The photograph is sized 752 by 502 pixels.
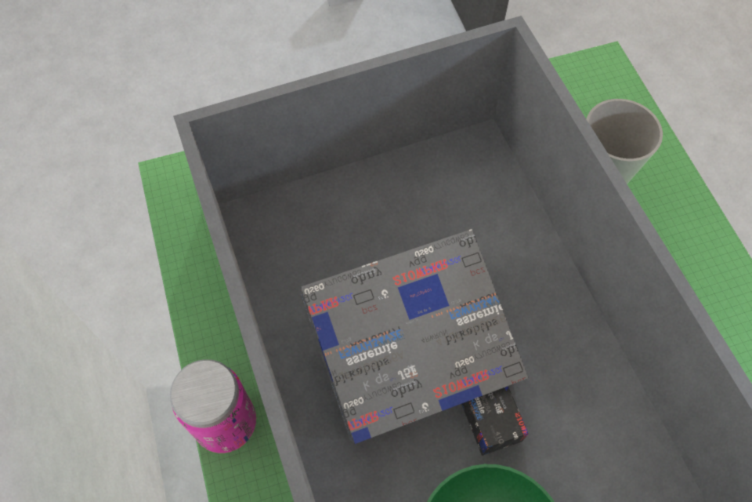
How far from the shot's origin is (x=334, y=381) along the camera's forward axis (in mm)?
730

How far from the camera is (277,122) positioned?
811 mm

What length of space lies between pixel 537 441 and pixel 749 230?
1.328 meters

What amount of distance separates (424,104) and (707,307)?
0.407m

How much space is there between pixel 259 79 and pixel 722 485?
5.391ft

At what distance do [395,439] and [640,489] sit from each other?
0.256 metres

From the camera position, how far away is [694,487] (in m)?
0.756

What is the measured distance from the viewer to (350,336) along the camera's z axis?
0.740 metres

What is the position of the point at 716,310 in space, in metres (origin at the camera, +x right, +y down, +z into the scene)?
(0.394, 0.068, 0.849)

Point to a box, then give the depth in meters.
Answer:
[412, 335], 0.747 meters

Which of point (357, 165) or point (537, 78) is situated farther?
point (357, 165)

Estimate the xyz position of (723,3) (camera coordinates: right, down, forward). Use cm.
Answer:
(103.4, -73.5, 218.3)

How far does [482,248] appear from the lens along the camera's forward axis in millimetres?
881

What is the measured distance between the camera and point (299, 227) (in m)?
0.892

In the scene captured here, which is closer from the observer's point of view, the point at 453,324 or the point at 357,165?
the point at 453,324

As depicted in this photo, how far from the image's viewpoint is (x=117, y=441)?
1286 mm

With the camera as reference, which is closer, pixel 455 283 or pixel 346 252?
pixel 455 283

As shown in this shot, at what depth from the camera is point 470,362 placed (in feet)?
2.456
